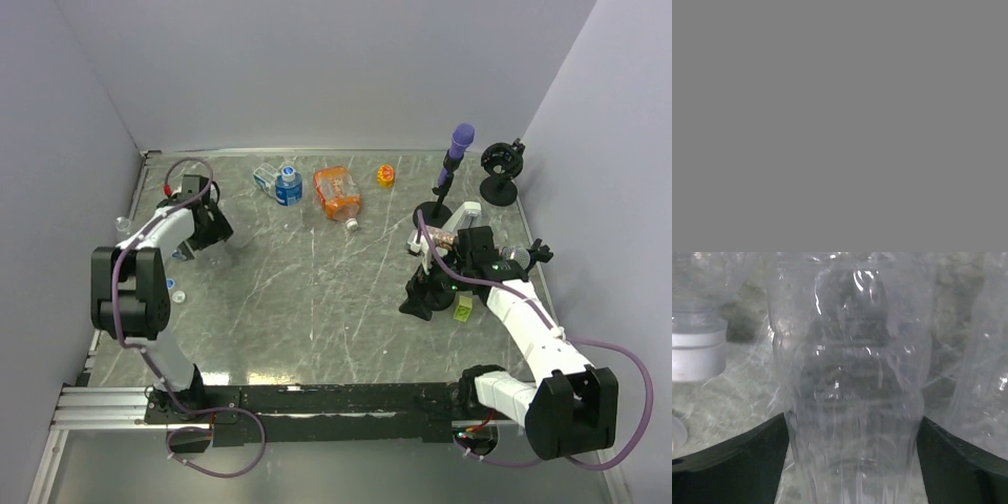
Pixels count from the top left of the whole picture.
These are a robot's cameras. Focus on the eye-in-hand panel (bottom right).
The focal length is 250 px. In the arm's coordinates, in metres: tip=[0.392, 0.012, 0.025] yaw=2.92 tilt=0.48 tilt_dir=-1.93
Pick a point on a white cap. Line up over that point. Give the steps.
White cap: pixel (690, 353)
Going straight down, the gripper lands at: (853, 416)
Offset right in the image ≈ -0.067 m
Offset up in the image ≈ 0.048 m
Image right, in the arm's axes = (cos(yaw), sin(yaw)) = (cos(2.92), sin(2.92)) = (-0.976, 0.220)
Image up, in the arm's axes = (-sin(yaw), cos(yaw)) = (-0.220, -0.976)
Move = offset right × image right + offset up × image up = -0.067 × (-0.976, 0.220) + 0.048 × (-0.220, -0.976) = (0.055, -0.062) m
New position = tip + move = (0.392, 0.012) + (0.055, -0.062) = (0.447, -0.050) m
Length of the move = √(0.055² + (-0.062)²) = 0.083 m
Lined up already (within 0.02 m)? 0.083 ≥ 0.02, so no
